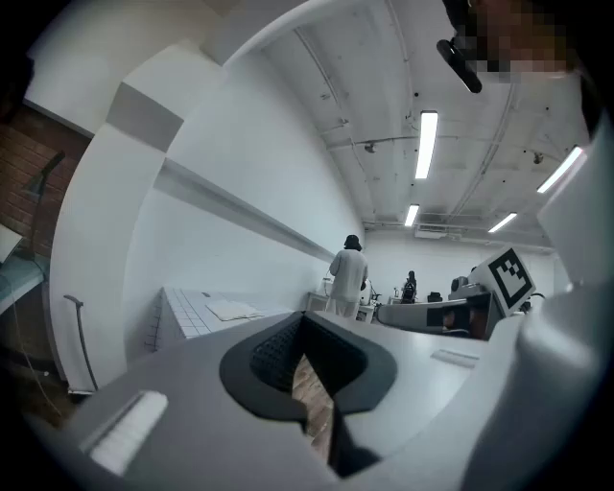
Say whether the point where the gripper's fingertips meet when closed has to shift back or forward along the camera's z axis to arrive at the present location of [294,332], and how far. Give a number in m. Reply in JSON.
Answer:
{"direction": "back", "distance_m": 0.018}

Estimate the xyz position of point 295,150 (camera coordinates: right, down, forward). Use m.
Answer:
(-0.105, -0.947, 1.301)

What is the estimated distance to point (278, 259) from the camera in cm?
148.2

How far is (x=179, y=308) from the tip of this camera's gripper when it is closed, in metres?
0.763

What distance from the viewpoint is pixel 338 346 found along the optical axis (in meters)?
0.069

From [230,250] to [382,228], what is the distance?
4968mm

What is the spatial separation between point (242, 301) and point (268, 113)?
1485mm

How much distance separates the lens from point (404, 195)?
2953mm

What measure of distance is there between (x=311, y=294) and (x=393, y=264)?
3663 millimetres

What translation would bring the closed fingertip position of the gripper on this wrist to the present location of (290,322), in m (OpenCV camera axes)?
(-0.018, -0.001, -0.019)

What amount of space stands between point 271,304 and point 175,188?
3.368 ft

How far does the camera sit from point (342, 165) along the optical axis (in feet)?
7.845

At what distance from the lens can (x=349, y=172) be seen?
252.0 centimetres

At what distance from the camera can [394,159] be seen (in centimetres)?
208.6

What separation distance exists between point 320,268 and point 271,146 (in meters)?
1.879

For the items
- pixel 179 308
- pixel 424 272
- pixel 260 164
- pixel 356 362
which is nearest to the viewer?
pixel 356 362

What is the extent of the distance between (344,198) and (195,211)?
253.2 centimetres

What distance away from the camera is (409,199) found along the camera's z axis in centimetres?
307.7

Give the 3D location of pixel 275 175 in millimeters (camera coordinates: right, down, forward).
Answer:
(-246, -579, 1125)

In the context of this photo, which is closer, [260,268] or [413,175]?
[260,268]

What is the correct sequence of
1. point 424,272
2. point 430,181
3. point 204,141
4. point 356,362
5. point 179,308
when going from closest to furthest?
1. point 356,362
2. point 179,308
3. point 204,141
4. point 430,181
5. point 424,272

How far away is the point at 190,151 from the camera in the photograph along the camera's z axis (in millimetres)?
558

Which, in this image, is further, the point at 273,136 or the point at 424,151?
the point at 424,151

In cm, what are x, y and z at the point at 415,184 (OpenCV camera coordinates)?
(236.2, -128.8, 254.3)

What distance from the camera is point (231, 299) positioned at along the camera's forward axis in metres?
0.901

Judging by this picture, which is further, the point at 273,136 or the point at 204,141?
the point at 273,136

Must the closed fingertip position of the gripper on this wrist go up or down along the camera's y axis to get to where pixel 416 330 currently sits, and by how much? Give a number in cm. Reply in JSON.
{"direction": "down", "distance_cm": 3.9}
